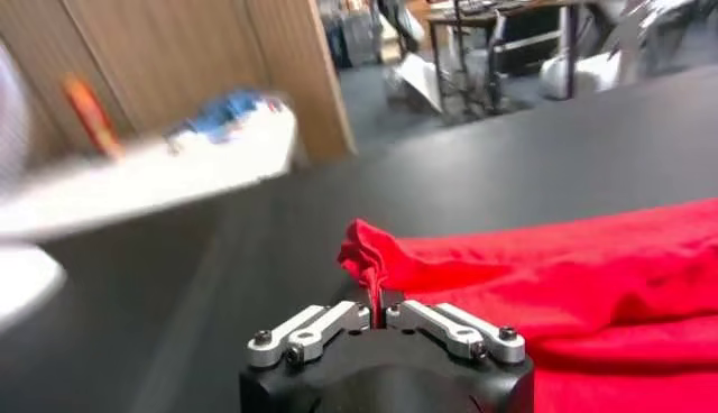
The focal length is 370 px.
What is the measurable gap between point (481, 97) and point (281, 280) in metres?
2.346

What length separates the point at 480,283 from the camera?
27.4 centimetres

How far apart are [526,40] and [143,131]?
3.453 m

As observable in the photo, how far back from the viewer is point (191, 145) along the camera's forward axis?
0.796 meters

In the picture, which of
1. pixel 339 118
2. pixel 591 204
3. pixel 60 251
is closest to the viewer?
pixel 591 204

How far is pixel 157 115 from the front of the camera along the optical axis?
1.223 metres

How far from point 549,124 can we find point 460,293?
360 mm

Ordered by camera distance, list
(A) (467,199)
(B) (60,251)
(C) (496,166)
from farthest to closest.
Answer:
(B) (60,251)
(C) (496,166)
(A) (467,199)

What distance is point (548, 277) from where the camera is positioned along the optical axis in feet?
0.810

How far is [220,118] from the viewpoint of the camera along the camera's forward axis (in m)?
0.837

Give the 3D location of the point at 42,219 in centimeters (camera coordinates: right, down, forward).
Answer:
(-60.5, 2.2, 69.5)

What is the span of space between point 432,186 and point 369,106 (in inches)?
137.30

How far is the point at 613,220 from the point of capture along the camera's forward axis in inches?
11.92

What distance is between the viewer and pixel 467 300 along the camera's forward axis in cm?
26.6

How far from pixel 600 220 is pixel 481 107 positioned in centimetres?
231.9

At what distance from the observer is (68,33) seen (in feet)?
3.519

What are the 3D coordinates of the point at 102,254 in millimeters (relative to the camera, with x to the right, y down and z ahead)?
(-343, 62, 488)

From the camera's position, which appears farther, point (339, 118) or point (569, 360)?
point (339, 118)

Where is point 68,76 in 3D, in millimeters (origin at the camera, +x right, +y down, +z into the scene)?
(-889, -400, 1118)

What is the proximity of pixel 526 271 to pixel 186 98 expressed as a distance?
4.166 feet

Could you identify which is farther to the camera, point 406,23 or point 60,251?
point 406,23

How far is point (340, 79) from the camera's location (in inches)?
208.90

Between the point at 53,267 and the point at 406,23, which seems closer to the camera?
the point at 53,267
